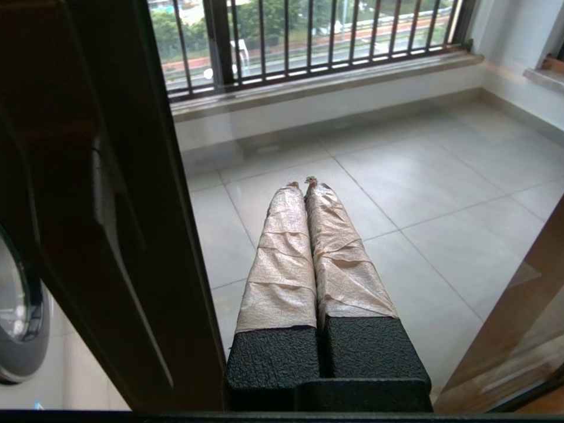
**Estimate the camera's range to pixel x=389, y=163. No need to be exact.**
Approx. 215 cm.

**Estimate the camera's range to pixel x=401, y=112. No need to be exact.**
Approx. 248 cm.

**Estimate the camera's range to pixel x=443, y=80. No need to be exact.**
Approx. 249 cm.

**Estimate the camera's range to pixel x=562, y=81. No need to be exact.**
Approx. 219 cm.

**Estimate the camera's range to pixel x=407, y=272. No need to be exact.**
Approx. 159 cm.

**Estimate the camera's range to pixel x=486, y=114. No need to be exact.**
Approx. 244 cm.

